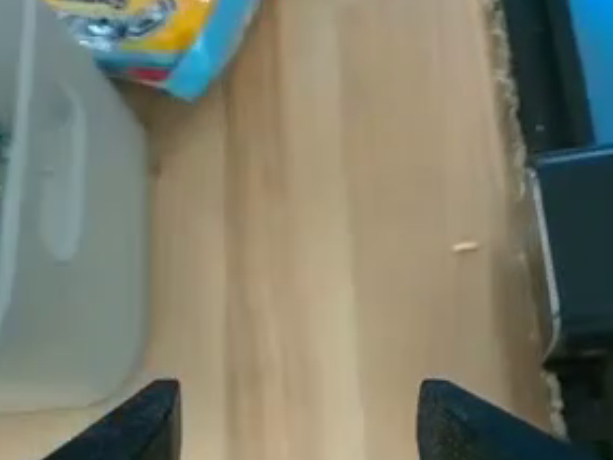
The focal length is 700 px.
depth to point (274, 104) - 276mm.
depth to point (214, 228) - 265mm.
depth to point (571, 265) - 165mm.
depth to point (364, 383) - 227mm.
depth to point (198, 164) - 277mm.
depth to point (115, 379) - 242mm.
